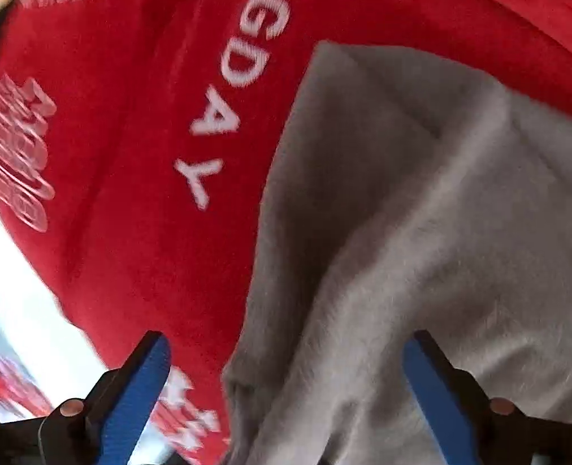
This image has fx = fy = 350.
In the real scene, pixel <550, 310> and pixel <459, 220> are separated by 2.6 inches, point to point.
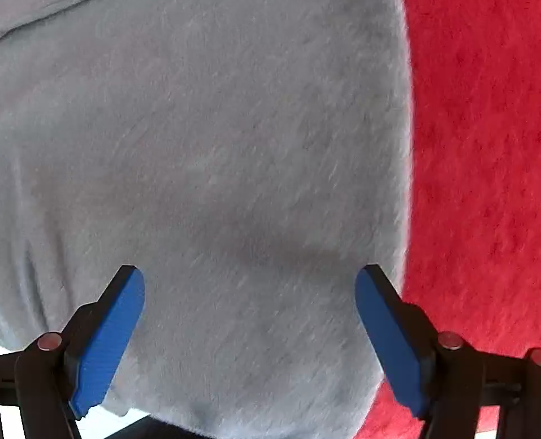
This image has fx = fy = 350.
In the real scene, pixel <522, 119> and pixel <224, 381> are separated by 7.1 inches, point to point.
